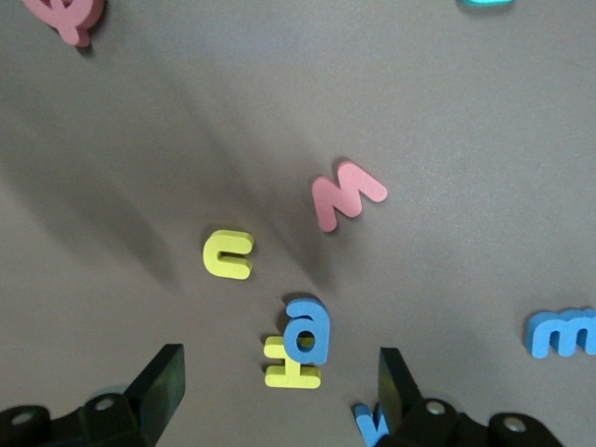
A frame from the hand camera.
Operator: Find the distance between the yellow letter near (288, 374) and the camera. I need it in inches.
Robot: 8.4 in from the camera.
Operator: how far apart point (198, 104) and the yellow letter near (288, 374)
I need it in inches.
Robot: It's about 5.9 in.
Operator: Could you check if point (330, 285) is closer to the camera than 3 in? Yes or no?
Robot: no
Operator: Point (487, 105) is how far from the camera (inches)?
Robot: I'd estimate 6.6 in.
Operator: Report the depth value at point (198, 104). I need it in inches.
Robot: Around 6.9 in.
Operator: What depth would a depth sensor at the camera report for point (246, 61) (inches)?
Robot: The depth is 6.6 in.
Operator: Based on this photo, what's the distance between point (156, 53) and point (513, 441) (inches)?
Robot: I'd say 7.5 in.
Operator: Checking: how far is point (513, 441) from my camera right now (inches)?
Robot: That's 3.6 in.
